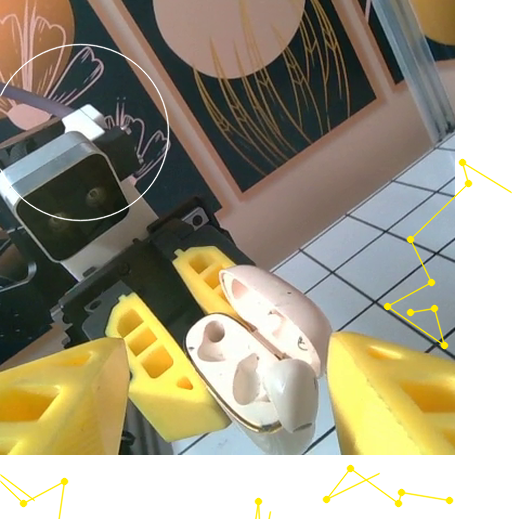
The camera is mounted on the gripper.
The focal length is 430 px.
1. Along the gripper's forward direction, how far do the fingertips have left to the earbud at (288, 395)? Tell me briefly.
0.7in from the fingertips.
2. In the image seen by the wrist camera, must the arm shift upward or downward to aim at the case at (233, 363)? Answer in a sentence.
Go down.
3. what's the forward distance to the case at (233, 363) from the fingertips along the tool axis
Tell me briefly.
About 1.3in along the axis.
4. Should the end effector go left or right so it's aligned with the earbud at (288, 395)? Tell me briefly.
Right.
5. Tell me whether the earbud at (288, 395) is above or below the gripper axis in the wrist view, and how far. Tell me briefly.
Target offset 1.3in down.
